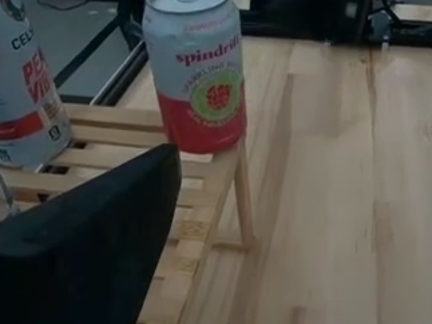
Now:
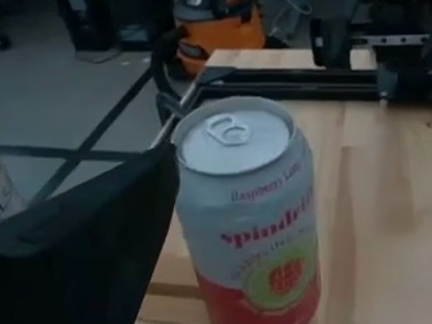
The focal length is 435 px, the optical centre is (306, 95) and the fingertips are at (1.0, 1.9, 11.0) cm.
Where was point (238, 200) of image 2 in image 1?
[188, 30]
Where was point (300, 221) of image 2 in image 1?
[228, 56]
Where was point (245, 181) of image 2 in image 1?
[193, 19]
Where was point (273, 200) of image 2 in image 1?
[211, 34]
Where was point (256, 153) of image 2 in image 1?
[201, 4]
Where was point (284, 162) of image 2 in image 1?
[218, 11]
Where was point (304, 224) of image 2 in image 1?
[231, 59]
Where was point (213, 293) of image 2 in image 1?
[168, 105]
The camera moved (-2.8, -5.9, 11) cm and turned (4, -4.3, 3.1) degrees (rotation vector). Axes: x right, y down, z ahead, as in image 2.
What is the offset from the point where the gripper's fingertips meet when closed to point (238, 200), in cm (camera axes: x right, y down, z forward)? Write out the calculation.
Match in image 1: (188, 30)
Lens distortion: small
Corrected for the turn = (188, 30) rotated by (-4, 4.3, -3.1) degrees = (221, 67)
Disparity in y = 67 - 200 = -133 px
Pixels from centre = 67 - 95 = -28 px
Depth = (focal length * move down - pixels from centre * move ahead) / disparity = (435 * (-5.9) - (-28) * 11) / (-133) = (-2566.5 - (-308)) / (-133) = -2258.5 / (-133) = 17.0 cm
Right of the camera = (x - centre x) * depth / focal length = (238 - 306) * 17.0 / 435 = -2.7 cm
Down from the camera = (y - centre y) * depth / focal length = (200 - 95) * 17.0 / 435 = 4.1 cm
From the fingertips = (right, down, depth) - fingertips = (-2.7, 4.1, 17.0) - (1.0, 1.9, 11.0) = (-3.7, 2.2, 6.0) cm
If I closed now, would that point be between the fingertips? no
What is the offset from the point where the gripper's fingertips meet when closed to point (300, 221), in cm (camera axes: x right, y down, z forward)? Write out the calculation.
Match in image 1: (228, 56)
Lens distortion: small
Corrected for the turn = (228, 56) rotated by (-4, 4.3, -3.1) degrees = (260, 90)
Disparity in y = 90 - 221 = -131 px
Pixels from centre = 90 - 95 = -5 px
Depth = (focal length * move down - pixels from centre * move ahead) / disparity = (435 * (-5.9) - (-5) * 11) / (-131) = (-2566.5 - (-55)) / (-131) = -2511.5 / (-131) = 19.2 cm
Right of the camera = (x - centre x) * depth / focal length = (300 - 306) * 19.2 / 435 = -0.3 cm
Down from the camera = (y - centre y) * depth / focal length = (221 - 95) * 19.2 / 435 = 5.6 cm
From the fingertips = (right, down, depth) - fingertips = (-0.3, 5.6, 19.2) - (1.0, 1.9, 11.0) = (-1.3, 3.7, 8.2) cm
If I closed now, would that point be between the fingertips? no
